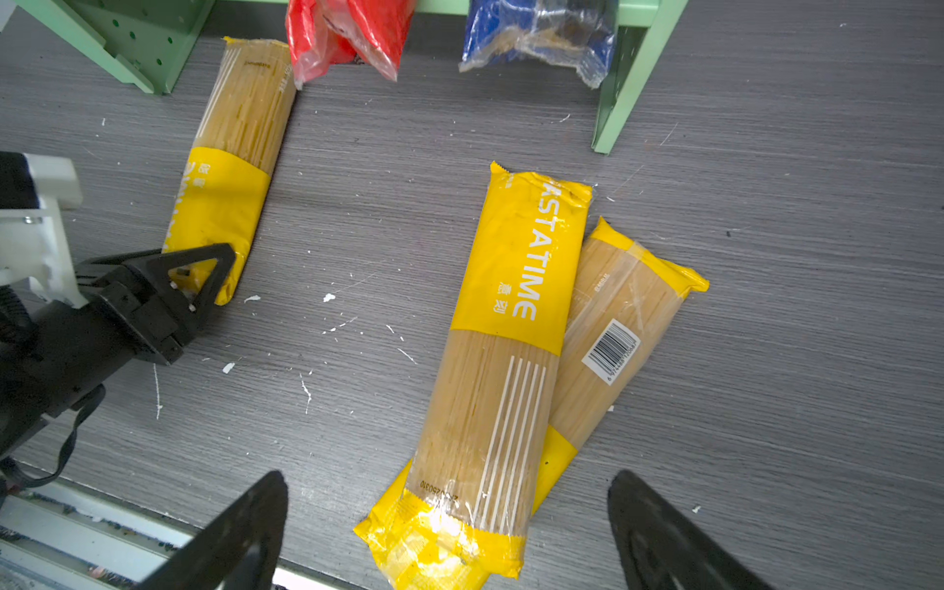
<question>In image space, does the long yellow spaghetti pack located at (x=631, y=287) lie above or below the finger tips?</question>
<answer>above</answer>
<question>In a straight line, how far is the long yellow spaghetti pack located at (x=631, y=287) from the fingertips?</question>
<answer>approx 20.4 cm</answer>
